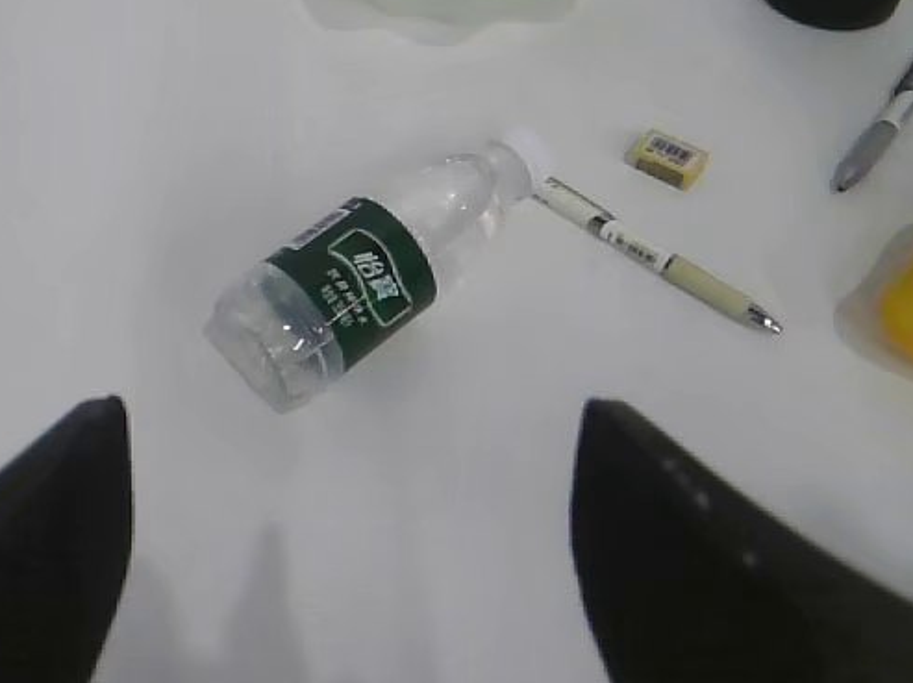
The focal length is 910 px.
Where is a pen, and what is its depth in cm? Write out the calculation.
Location: (573, 206)
Edges: (541, 186), (779, 332)
Apparent span = √((779 - 541)² + (332 - 186)²) = 279 px
Physical span ≈ 12.6 cm
Depth = focal length · physical span / apparent span = 910 · 12.6 / 279 = 41.1 cm
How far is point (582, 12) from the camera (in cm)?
56.0
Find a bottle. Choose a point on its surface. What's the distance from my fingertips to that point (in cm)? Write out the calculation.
Where the fingertips would meet: pixel (349, 488), depth ≈ 12.0 cm
Bottle: pixel (354, 280), depth ≈ 36.7 cm
Forward = object depth - fingertip depth = 36.7 - 12.0 = 24.7 cm
Right of the fingertips ≈ 0.8 cm
Down from the fingertips ≈ -1.1 cm
Distance = √(forward² + right² + down²) = √(24.7² + 0.8² + (-1.1)²) = 24.7 cm
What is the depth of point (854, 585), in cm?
7.7
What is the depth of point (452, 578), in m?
0.34
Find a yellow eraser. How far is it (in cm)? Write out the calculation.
Location: (658, 152)
Edges: (638, 144), (700, 173)
Apparent span = √((700 - 638)² + (173 - 144)²) = 68 px
Physical span ≈ 3.3 cm
Depth = focal length · physical span / apparent span = 910 · 3.3 / 68 = 44.2 cm
